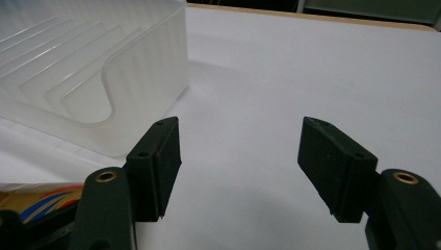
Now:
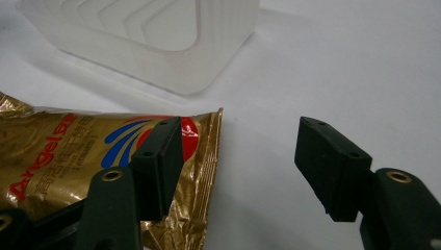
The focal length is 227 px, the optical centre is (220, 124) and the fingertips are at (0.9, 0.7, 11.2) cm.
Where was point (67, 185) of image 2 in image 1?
out of view
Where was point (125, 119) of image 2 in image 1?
[43, 192]
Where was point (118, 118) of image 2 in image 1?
[35, 192]
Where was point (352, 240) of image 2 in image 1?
out of view
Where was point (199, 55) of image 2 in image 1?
[119, 124]
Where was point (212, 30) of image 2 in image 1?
[131, 100]
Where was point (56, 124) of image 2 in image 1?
out of view
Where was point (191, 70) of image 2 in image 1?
[115, 136]
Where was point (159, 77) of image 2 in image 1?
[86, 143]
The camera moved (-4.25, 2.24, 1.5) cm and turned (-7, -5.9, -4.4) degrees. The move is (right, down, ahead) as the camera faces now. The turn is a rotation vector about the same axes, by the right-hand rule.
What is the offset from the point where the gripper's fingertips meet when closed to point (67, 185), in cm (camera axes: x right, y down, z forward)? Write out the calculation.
Same point in image 1: out of view, so can't triangulate
Depth by eye ≈ 10.5 cm
Right of the camera = (x − centre x) × depth / focal length = (67 − 220) × 10.5 / 227 = -7.1 cm
Down from the camera = (y − centre y) × depth / focal length = (185 − 124) × 10.5 / 227 = 2.8 cm
From the fingertips = (right, down, depth) − fingertips = (-7.1, 2.8, 10.5) − (0.9, 0.7, 11.2) = (-8.0, 2.1, -0.7) cm
Between the fingers? no
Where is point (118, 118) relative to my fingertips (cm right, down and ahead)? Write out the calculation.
Same point in image 1: (35, 192)
Lens distortion: small
Without the rotation = (35, 192) rotated by (7, 5.9, 4.4) degrees = (72, 147)
Parallax in x = 72 − 118 = -46 px
Pixels from centre = 72 − 220 = -148 px
Depth = (focal length × move right − pixels from centre × move ahead) / parallax = (227 × (-4.25) − (-148) × 1.5) / (-46) = (-964.75 − (-222)) / (-46) = -742.75 / (-46) = 16.1 cm
Right of the camera = (x − centre x) × depth / focal length = (118 − 220) × 16.1 / 227 = -7.2 cm
Down from the camera = (y − centre y) × depth / focal length = (118 − 124) × 16.1 / 227 = -0.4 cm
From the fingertips = (right, down, depth) − fingertips = (-7.2, -0.4, 16.1) − (0.9, 0.7, 11.2) = (-8.1, -1.1, 4.9) cm
Between the fingers? no
